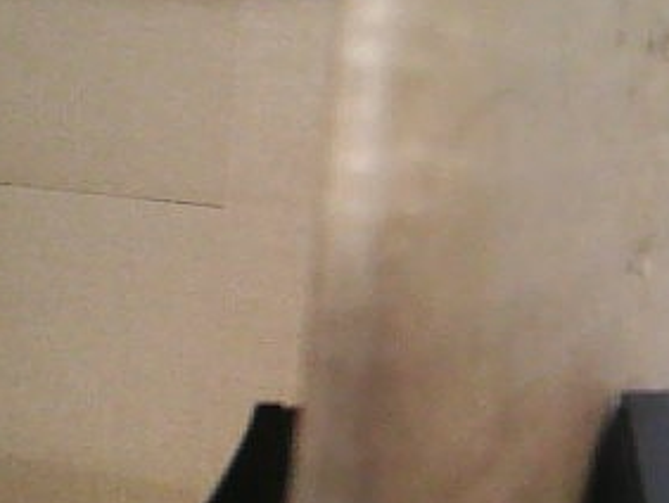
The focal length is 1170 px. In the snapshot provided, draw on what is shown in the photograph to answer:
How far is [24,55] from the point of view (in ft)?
1.302

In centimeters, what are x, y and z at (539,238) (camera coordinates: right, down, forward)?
(1.6, -0.1, 9.1)

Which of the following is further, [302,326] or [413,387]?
[302,326]

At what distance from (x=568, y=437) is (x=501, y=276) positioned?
2.3cm

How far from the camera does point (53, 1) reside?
39.2 centimetres

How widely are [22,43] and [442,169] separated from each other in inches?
13.65

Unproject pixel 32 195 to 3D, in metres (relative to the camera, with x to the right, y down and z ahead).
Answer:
(-0.096, -0.019, 0.400)

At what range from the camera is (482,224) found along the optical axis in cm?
7.8

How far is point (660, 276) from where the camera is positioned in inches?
5.82

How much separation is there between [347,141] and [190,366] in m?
0.316

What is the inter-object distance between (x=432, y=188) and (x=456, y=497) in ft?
0.067

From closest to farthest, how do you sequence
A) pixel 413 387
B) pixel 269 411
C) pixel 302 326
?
pixel 413 387 < pixel 269 411 < pixel 302 326

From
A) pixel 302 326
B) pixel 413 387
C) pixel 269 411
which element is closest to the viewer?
pixel 413 387

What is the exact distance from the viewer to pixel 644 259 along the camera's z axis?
136 millimetres

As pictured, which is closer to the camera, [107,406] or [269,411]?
[269,411]

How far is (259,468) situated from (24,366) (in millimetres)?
317

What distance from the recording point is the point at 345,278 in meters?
0.068

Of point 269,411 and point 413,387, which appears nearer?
point 413,387

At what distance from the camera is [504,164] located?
83 millimetres

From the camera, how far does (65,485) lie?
0.396 m

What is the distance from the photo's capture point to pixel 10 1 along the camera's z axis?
39.9 centimetres

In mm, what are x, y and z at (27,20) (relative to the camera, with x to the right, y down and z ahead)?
(-98, -75, 396)

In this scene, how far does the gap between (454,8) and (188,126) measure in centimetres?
30.6
